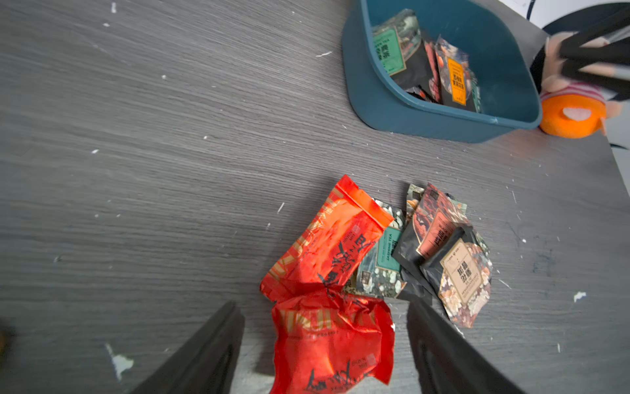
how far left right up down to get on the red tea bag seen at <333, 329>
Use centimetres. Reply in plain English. Shift it 0.9 centimeters right and 5.0 centimeters down.
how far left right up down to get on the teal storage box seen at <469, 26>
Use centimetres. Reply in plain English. Shift it 20.4 centimeters right and 14.0 centimeters up.
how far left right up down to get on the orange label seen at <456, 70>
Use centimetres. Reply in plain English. Shift it 16.4 centimeters right and 9.0 centimeters up.
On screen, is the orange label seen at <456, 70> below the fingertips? No.
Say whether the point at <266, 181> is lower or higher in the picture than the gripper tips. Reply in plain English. The point at <266, 181> is higher in the picture.
